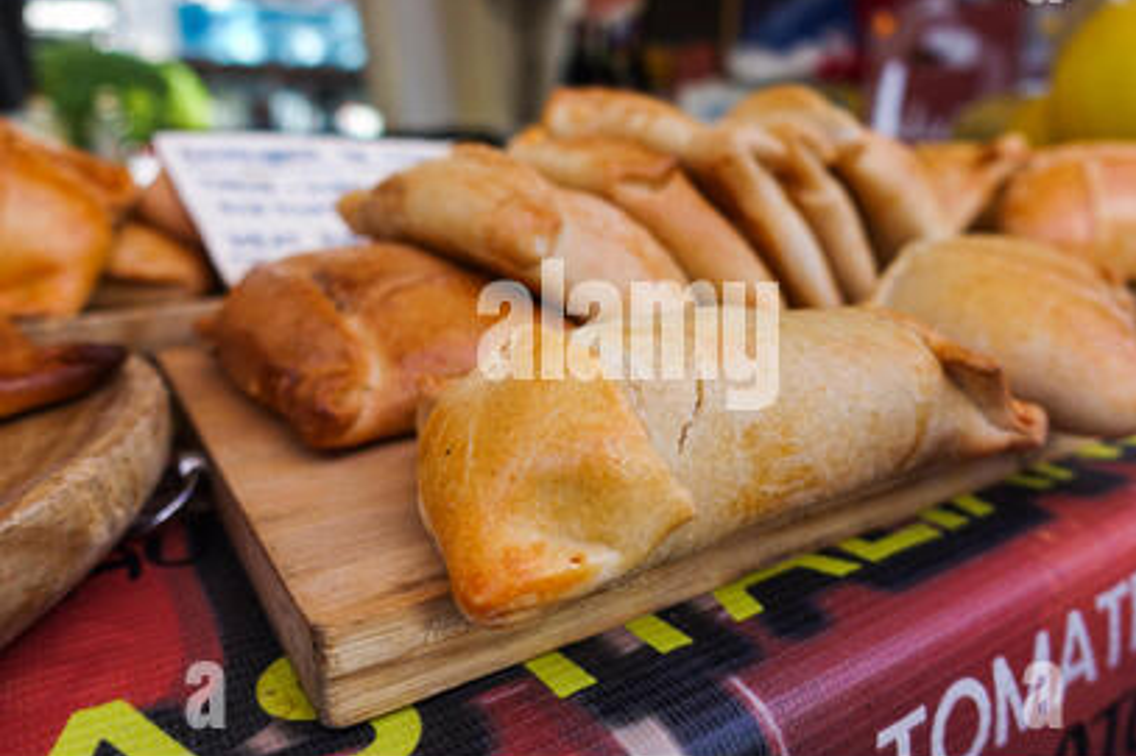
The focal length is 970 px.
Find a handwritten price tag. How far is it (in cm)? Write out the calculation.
Location: (277, 188)
Opposite edges: (185, 202), (447, 149)
Span in the image = √((447 − 185)² + (202 − 149)²) = 267 px
Actual span ≈ 13.4 cm
Depth = focal length × actual span ÷ span in the image = 970 × 13.4 ÷ 267 = 48.7 cm
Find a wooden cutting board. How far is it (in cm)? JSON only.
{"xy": [394, 570], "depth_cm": 24.4}
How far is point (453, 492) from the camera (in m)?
0.23
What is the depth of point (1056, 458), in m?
0.37
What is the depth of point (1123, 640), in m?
0.31
